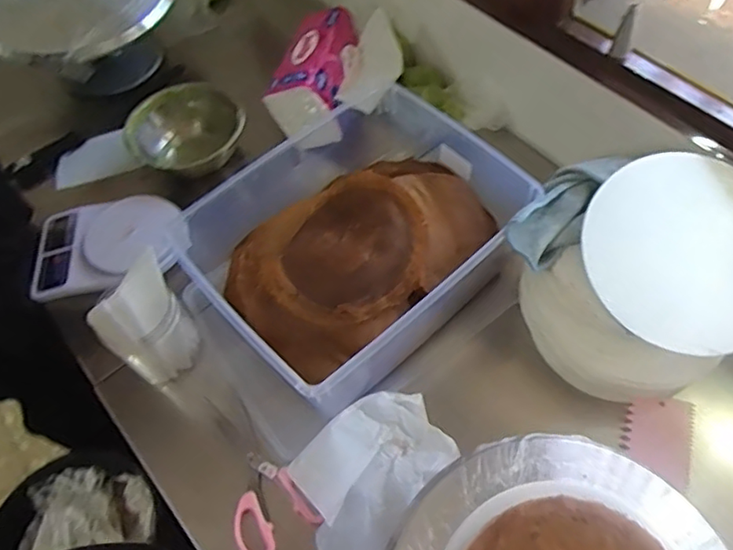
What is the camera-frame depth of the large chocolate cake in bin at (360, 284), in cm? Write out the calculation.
Edges: (260, 338), (457, 174)
True size across the view ≈ 31.1 cm
Size in pixels = √((457 − 260)² + (338 − 174)²) = 256 px
Focal length ≈ 580 px
Depth = focal length × true size / size in pixels = 580 × 31.1 / 256 = 70.5 cm
